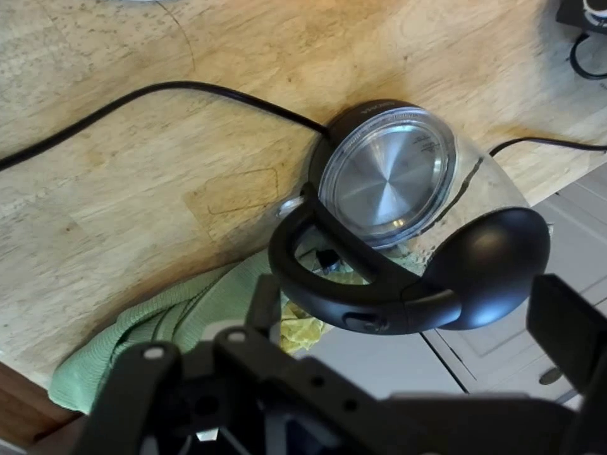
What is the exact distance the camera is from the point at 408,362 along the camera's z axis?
155.4 centimetres

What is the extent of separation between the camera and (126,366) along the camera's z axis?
102mm

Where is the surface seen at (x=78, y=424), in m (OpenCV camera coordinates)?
(-0.813, 0.718, 1.707)

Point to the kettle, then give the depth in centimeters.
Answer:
(387, 180), 44.5 centimeters

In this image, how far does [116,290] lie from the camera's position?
0.479m

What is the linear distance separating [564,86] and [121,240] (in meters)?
0.529

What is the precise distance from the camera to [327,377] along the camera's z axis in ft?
0.300

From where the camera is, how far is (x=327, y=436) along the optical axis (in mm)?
80

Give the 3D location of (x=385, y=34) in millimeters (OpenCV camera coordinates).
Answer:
(76, -179, 428)

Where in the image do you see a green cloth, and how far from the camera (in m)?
[190,309], 0.473 m

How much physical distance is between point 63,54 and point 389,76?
0.923 feet

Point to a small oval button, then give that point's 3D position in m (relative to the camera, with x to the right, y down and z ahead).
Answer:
(366,321), at (0.044, 0.066, 0.319)

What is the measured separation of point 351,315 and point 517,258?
12.0 centimetres

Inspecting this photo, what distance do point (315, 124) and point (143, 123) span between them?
154mm

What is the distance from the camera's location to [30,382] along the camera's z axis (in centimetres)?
154.9

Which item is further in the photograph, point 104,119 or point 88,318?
point 88,318

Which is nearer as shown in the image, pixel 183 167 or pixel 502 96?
pixel 183 167

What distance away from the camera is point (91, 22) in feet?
1.121

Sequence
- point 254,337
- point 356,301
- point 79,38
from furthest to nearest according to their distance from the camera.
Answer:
point 79,38 → point 356,301 → point 254,337

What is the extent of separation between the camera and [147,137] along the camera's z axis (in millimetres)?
402
